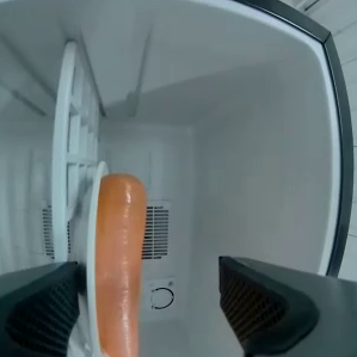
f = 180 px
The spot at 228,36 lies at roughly 0.09 m from the camera.
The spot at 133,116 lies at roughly 0.22 m from the camera.
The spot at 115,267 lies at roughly 0.10 m from the camera.
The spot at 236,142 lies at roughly 0.18 m from the camera.
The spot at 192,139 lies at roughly 0.26 m from the camera.
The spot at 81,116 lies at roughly 0.12 m from the camera.
